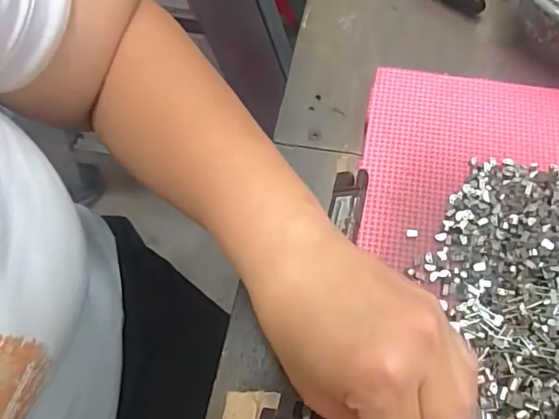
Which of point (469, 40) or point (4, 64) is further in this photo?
point (469, 40)

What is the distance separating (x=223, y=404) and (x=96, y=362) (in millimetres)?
109

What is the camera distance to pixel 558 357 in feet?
0.700

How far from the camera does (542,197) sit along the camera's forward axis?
252 millimetres

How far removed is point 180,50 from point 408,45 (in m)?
0.167

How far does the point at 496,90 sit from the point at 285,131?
0.476 ft

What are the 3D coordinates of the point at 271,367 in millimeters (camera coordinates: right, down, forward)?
(-3, 88, 263)

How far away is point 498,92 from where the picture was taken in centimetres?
30.7

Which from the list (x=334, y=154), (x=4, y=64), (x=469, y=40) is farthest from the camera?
(x=469, y=40)

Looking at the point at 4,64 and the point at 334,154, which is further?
the point at 334,154

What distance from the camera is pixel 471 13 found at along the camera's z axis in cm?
35.1

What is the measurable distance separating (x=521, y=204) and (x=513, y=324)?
0.068 metres

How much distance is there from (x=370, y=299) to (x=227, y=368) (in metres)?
0.112

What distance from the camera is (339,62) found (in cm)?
35.1

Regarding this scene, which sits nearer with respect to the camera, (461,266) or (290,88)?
(461,266)

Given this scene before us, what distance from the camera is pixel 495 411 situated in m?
0.218

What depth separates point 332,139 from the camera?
0.319 meters

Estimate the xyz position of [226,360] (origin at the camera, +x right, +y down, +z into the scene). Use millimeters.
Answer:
(-27, 83, 262)

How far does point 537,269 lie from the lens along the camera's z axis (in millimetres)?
236

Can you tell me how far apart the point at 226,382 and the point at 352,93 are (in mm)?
205

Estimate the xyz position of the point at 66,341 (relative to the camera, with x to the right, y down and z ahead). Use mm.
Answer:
(-100, 64, 242)

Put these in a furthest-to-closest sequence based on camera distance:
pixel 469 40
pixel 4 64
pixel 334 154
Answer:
1. pixel 469 40
2. pixel 334 154
3. pixel 4 64

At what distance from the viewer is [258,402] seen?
250 mm
